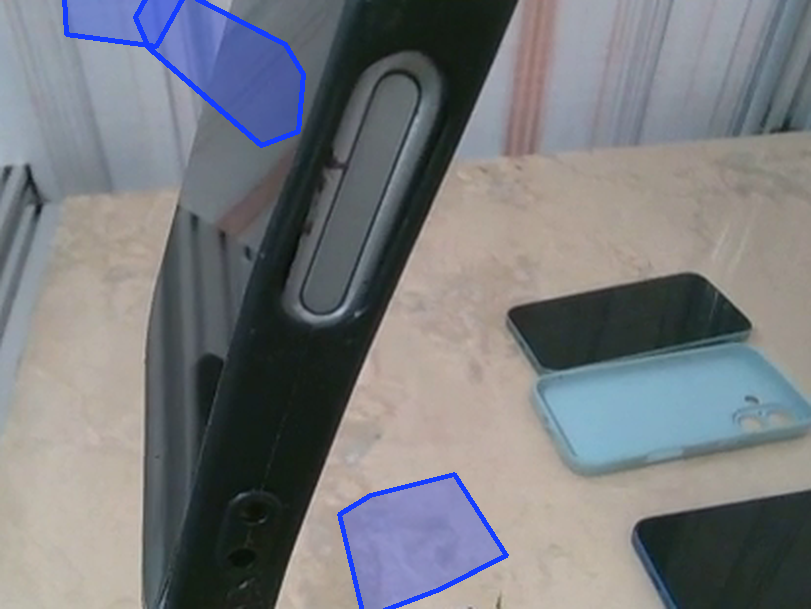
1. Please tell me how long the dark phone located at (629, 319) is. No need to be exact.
0.15 m.
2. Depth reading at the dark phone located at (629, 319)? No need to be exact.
0.51 m.
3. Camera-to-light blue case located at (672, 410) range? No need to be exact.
0.45 m.
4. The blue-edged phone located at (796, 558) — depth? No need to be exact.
0.37 m.
